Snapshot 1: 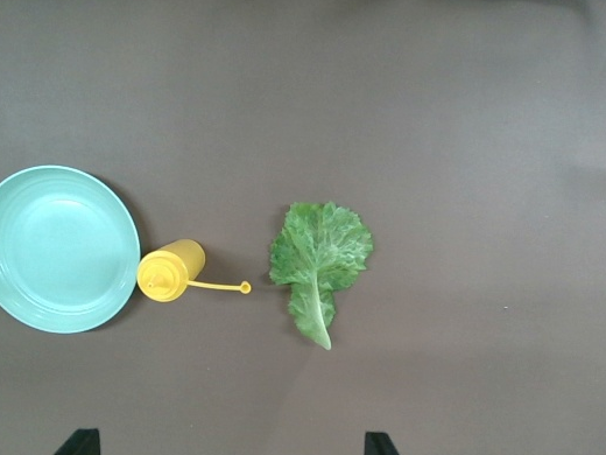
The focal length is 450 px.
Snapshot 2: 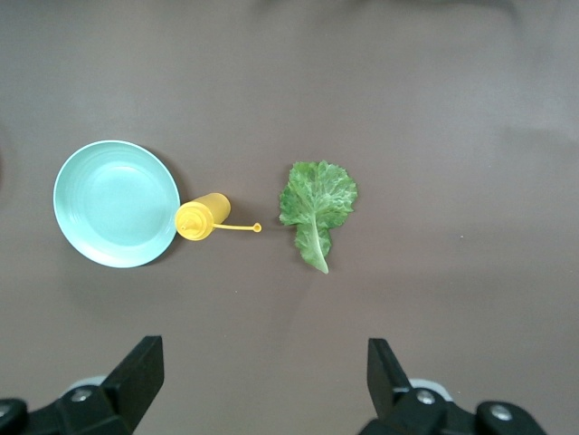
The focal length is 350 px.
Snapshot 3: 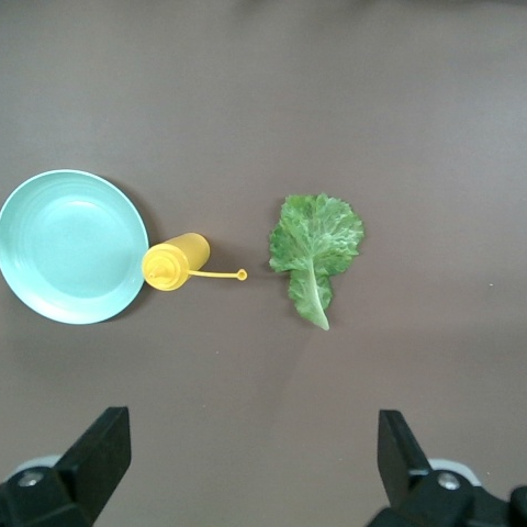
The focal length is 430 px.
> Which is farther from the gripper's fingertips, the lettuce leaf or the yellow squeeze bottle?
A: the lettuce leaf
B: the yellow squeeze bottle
A: the lettuce leaf
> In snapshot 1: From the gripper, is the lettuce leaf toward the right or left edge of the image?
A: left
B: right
B: right
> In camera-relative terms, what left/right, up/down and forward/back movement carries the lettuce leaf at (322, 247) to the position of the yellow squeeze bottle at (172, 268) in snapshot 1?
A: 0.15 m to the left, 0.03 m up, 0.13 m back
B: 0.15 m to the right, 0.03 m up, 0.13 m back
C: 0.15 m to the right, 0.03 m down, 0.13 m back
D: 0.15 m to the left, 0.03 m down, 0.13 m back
D: 0.15 m to the left, 0.03 m down, 0.13 m back
